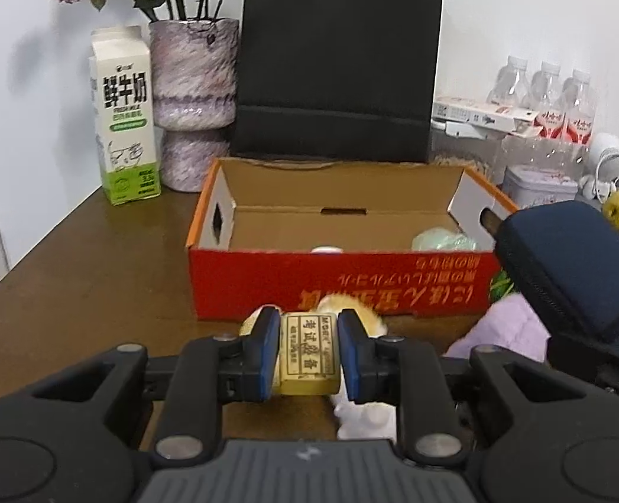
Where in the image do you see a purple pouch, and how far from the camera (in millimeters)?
(502, 333), 298 millimeters

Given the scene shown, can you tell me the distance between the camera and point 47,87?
0.64m

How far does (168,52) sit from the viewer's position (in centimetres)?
49.8

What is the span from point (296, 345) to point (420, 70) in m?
0.47

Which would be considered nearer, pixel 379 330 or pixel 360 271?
pixel 379 330

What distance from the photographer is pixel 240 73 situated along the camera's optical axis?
0.53 m

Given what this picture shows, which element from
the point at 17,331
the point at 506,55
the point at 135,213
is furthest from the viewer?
the point at 506,55

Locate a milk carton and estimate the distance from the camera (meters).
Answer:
(125,123), 0.515 meters

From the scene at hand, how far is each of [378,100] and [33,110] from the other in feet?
2.00

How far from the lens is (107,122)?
19.71 inches

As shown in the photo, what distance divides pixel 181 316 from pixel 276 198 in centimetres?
23.3

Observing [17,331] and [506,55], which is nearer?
[17,331]

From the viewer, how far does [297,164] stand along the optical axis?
1.748 ft

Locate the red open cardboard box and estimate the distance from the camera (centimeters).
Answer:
[342, 284], 35.2 centimeters

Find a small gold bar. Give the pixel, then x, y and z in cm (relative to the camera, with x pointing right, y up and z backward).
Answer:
[307,352], at (-0.1, -3.1, -13.4)

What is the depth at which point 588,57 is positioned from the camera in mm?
581

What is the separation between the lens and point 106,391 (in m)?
0.07

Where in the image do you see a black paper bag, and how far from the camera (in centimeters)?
(335, 58), 51.3 centimeters

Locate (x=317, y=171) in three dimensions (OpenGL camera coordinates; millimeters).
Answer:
(10, 98, -540)

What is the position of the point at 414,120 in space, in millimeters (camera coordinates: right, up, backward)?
(135, 167, -540)

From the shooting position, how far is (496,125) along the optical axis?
0.52m

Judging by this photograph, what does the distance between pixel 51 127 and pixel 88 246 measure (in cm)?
37.6
